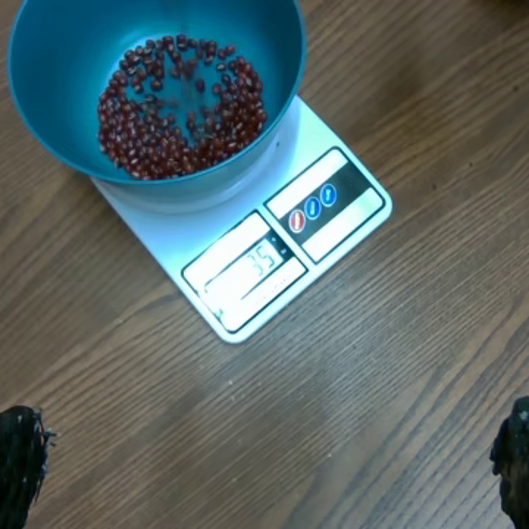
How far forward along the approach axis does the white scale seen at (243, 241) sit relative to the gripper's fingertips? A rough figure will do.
That'd be 228 millimeters.

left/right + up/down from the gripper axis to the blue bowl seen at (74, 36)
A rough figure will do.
Move 131 millimeters left and 71 millimeters up.

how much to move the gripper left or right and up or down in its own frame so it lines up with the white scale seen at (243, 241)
It's 23 millimeters left and 56 millimeters down in the gripper's frame.

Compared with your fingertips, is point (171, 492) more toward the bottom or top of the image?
Point (171, 492) is closer to the bottom edge than the fingertips.

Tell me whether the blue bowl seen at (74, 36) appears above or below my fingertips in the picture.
In the picture, the blue bowl seen at (74, 36) is above the fingertips.

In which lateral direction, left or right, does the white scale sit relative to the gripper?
That's left.

